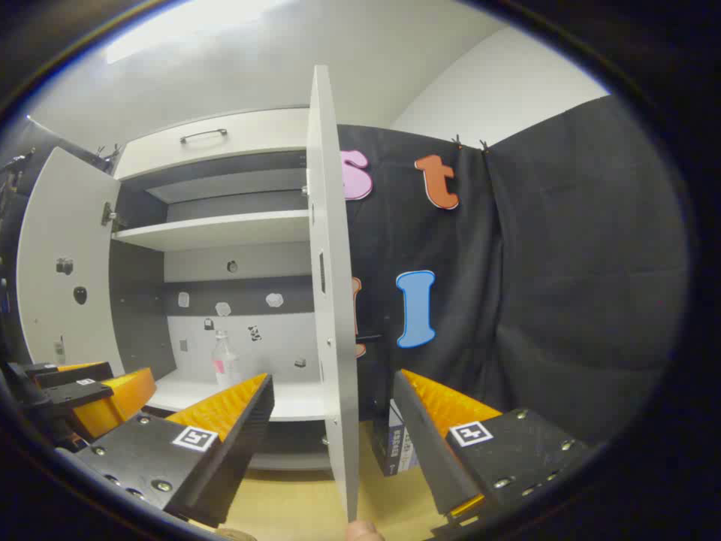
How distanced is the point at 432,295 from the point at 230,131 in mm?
841

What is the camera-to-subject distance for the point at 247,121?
1.371ft

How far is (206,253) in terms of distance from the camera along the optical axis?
62.2 centimetres

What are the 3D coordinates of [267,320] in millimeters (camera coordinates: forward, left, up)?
(671, 278, -172)

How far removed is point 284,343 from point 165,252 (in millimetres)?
518

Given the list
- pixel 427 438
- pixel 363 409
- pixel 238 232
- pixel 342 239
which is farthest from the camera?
pixel 363 409

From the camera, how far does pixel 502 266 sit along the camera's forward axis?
0.838 metres

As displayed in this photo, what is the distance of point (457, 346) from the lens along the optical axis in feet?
2.698

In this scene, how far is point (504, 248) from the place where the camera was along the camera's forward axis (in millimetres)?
835

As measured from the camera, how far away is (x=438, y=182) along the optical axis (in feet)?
2.910

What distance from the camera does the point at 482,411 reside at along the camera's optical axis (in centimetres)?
8.5

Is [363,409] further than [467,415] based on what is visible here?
Yes

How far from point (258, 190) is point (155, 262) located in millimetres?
417

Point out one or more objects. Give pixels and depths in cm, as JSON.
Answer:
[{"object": "small box", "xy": [396, 446], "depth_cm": 48.4}, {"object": "bottle", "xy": [223, 359], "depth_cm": 55.4}]

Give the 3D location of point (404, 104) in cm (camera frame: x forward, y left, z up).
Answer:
(186.6, -51.8, 191.4)

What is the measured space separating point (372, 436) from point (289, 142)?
1021 millimetres

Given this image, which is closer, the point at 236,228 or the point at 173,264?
the point at 236,228

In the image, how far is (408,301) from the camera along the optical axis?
82.1cm
